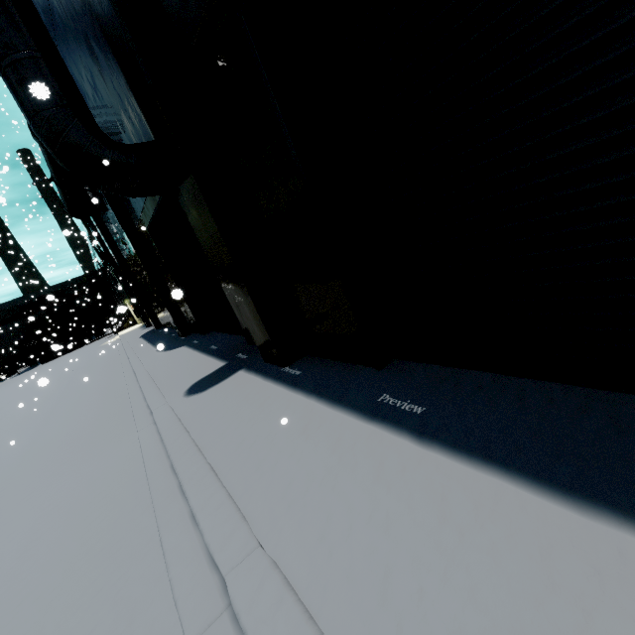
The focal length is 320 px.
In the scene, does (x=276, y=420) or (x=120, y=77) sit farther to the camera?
(x=120, y=77)

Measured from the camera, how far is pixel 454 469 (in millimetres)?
2506

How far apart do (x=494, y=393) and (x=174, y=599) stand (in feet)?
11.1

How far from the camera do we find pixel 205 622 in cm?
237

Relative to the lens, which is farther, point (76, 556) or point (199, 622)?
point (76, 556)

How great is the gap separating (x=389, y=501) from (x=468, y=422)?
3.44ft

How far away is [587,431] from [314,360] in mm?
3941

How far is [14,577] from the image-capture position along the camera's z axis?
383 centimetres

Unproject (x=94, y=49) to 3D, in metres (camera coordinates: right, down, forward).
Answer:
(-5.09, -6.13, 7.25)

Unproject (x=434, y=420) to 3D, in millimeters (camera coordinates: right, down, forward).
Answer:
(1137, 1002, 3098)

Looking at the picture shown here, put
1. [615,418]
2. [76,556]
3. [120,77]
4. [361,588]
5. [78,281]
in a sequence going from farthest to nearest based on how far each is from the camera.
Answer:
1. [78,281]
2. [120,77]
3. [76,556]
4. [615,418]
5. [361,588]

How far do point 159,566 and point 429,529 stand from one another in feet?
8.89

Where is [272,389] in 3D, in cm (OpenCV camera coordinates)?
(-75, 119, 527)

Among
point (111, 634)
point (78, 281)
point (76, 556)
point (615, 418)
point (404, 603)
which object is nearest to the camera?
point (404, 603)

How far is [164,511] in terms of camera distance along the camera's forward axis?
3.74 metres

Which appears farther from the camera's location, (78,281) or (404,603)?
(78,281)

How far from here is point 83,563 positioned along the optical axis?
359cm

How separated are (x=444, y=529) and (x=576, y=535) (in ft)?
2.39

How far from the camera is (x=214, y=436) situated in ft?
15.0

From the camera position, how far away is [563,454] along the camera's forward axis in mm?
2275

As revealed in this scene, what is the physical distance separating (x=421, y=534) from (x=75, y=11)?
11.4 meters

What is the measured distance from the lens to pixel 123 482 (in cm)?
491

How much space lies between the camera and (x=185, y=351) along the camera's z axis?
1117 centimetres
